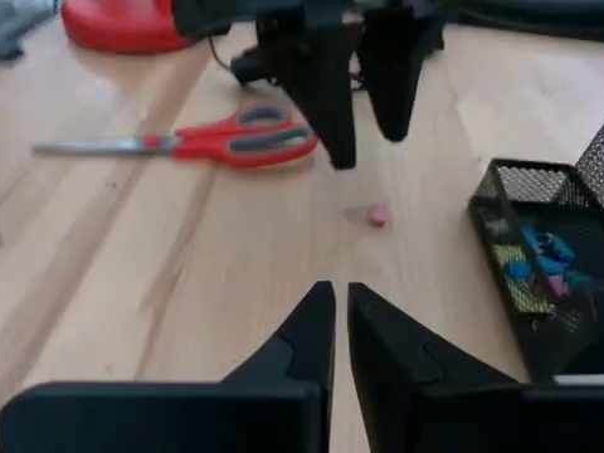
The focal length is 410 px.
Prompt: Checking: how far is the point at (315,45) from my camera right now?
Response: 181 mm

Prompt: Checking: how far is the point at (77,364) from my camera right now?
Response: 175 mm

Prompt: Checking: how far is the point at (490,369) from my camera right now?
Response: 63 mm

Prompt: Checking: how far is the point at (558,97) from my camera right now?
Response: 404 mm

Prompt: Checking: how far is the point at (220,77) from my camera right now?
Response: 371 mm

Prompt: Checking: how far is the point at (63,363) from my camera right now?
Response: 175 mm

